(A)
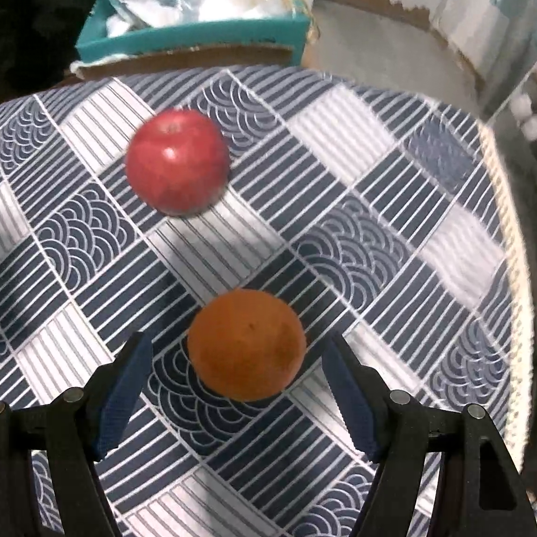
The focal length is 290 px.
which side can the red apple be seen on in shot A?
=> Left
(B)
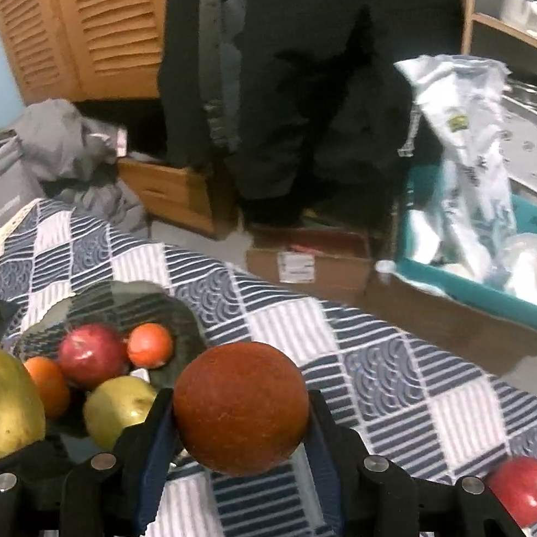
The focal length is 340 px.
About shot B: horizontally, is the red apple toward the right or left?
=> Left
